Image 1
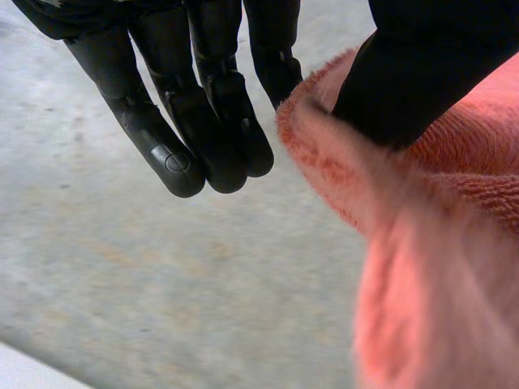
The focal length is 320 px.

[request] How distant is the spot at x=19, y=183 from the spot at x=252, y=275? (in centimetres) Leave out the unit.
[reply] 48.8
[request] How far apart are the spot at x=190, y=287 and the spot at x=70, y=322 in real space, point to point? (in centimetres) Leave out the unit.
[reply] 22.7
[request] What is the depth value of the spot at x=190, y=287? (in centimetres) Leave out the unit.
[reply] 61.0
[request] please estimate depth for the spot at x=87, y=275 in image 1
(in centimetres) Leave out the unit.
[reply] 59.7
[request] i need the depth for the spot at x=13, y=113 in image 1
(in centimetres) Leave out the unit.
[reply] 63.8
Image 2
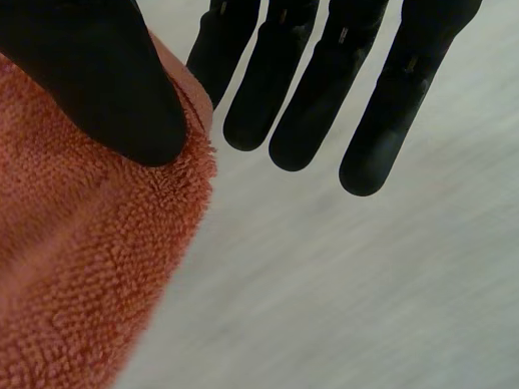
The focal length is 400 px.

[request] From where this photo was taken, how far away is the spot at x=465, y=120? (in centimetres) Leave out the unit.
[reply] 46.5
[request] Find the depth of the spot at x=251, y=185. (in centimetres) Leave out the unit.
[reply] 48.5
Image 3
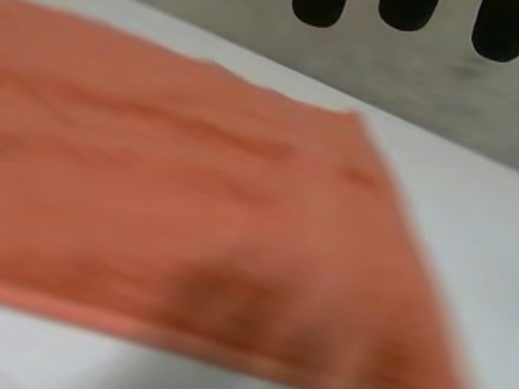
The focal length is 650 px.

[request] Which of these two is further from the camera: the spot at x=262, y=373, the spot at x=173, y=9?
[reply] spot at x=173, y=9
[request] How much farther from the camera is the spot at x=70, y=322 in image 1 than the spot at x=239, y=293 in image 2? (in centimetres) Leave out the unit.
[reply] 11.4
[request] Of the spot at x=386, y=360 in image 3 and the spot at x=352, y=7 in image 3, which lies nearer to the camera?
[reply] spot at x=386, y=360 in image 3
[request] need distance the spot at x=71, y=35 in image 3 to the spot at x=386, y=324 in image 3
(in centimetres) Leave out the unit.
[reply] 36.8
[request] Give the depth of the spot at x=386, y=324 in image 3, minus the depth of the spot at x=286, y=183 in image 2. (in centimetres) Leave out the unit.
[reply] -16.3
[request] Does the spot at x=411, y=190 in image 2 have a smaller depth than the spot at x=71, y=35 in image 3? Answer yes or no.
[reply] Yes.
